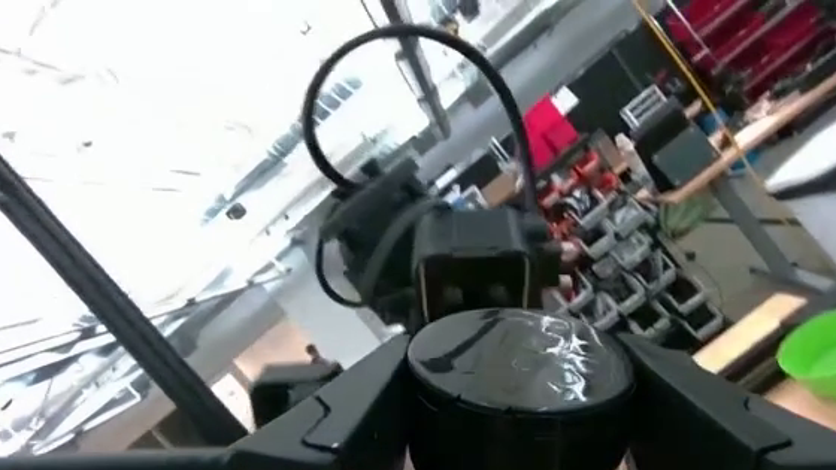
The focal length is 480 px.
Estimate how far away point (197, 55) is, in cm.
316.7
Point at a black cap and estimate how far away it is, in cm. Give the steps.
Location: (524, 379)
Opposite edges: (414, 415), (629, 415)
Span in the image = 629 - 414 = 215 px
Actual span: about 3.7 cm
Depth = focal length * actual span / span in the image = 480 * 3.7 / 215 = 8.3 cm
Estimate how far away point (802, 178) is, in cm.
180.9
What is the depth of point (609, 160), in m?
2.314
